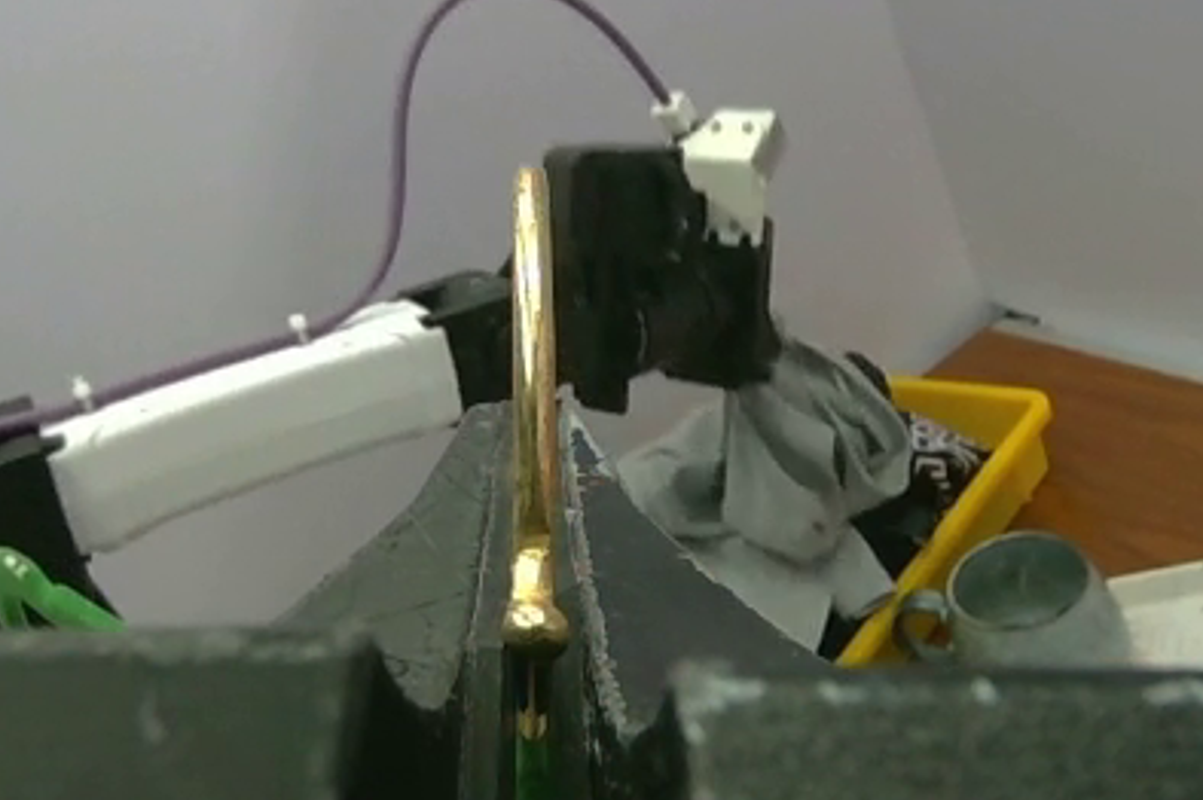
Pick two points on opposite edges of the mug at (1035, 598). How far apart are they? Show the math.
Actual size ~ 11.9 cm
Edges: (905, 598), (1112, 598)
Apparent size = 1112 - 905 = 207 px
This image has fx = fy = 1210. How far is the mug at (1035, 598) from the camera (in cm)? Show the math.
Depth = focal length * actual size / apparent size = 1210 * 11.9 / 207 = 69.6 cm
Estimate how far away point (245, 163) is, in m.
0.823
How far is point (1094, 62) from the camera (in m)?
0.879
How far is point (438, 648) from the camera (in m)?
0.075
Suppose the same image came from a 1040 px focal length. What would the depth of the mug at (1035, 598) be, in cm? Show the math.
Depth = focal length * actual size / apparent size = 1040 * 11.9 / 207 = 59.8 cm
